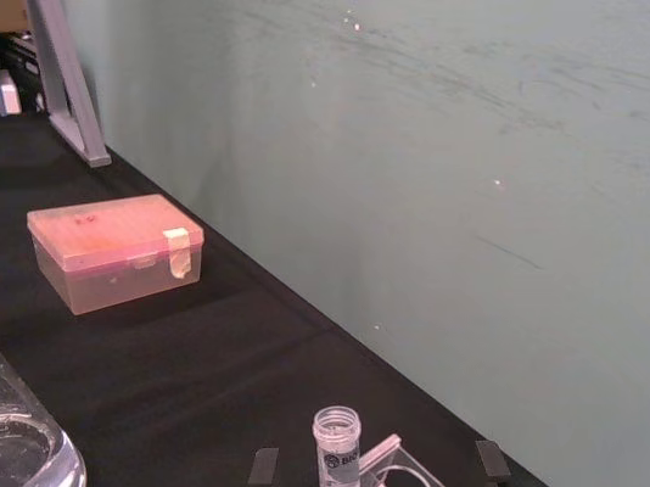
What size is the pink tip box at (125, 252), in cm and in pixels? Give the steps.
Real size ~ 13.0 cm
Endpoints: (39, 264), (202, 242)
Size in pixels = sqrt((202 - 39)**2 + (264 - 242)**2) = 164 px
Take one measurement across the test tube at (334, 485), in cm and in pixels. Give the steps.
Real size ~ 1.5 cm
Endpoints: (320, 485), (359, 485)
Size in pixels = 359 - 320 = 39 px
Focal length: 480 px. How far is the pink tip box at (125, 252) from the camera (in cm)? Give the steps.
Distance = focal length * real size / size in pixels = 480 * 13.0 / 164 = 38.0 cm
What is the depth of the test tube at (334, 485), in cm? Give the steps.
Distance = focal length * real size / size in pixels = 480 * 1.5 / 39 = 18.5 cm
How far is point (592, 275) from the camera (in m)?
0.610
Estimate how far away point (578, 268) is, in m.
0.618
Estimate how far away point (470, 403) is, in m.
0.818
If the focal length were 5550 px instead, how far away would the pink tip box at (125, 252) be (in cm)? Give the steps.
Distance = focal length * real size / size in pixels = 5550 * 13.0 / 164 = 439.9 cm
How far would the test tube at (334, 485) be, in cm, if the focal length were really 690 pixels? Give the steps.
Distance = focal length * real size / size in pixels = 690 * 1.5 / 39 = 26.5 cm
